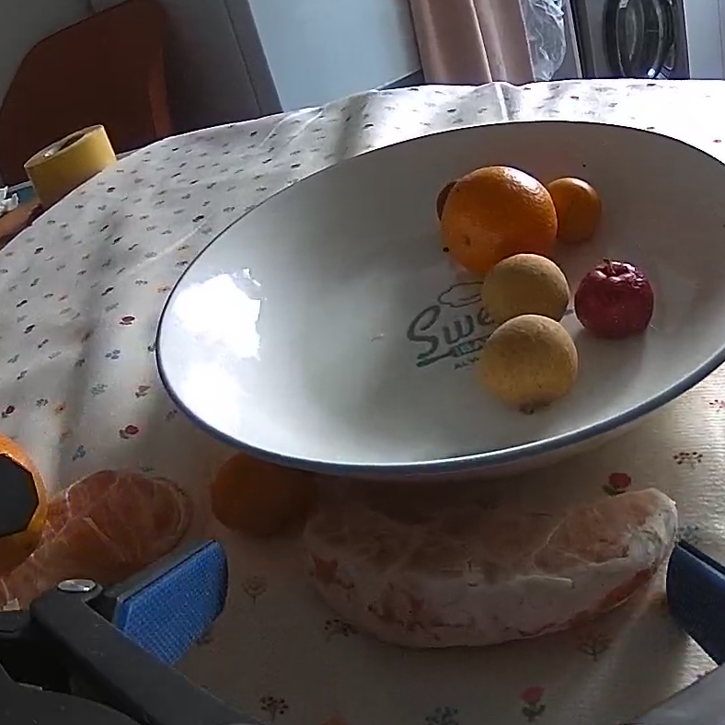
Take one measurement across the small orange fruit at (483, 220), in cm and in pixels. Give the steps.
Actual size ≈ 4.2 cm
Endpoints: (440, 233), (551, 201)
Size in pixels = √((551 − 440)² + (233 − 201)²) = 116 px
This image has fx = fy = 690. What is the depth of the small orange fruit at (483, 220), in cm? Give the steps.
Distance = focal length × actual size ÷ size in pixels = 690 × 4.2 ÷ 116 = 25.0 cm
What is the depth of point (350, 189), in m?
0.289
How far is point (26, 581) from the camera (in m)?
0.166
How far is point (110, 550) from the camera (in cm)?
17.5
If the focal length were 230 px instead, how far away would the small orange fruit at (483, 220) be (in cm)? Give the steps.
Distance = focal length × actual size ÷ size in pixels = 230 × 4.2 ÷ 116 = 8.3 cm
